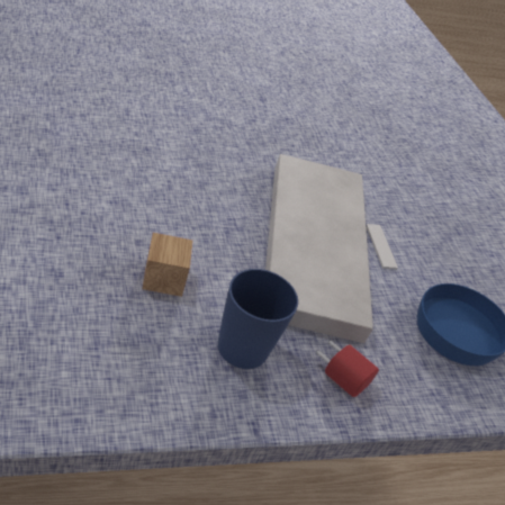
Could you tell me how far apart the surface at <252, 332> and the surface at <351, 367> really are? 0.10 m.
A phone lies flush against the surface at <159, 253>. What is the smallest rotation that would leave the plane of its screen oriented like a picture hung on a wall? 90 degrees.
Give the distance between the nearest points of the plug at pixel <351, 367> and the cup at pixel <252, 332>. 0.04 m.
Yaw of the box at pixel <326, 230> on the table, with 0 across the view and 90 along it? 86 degrees.
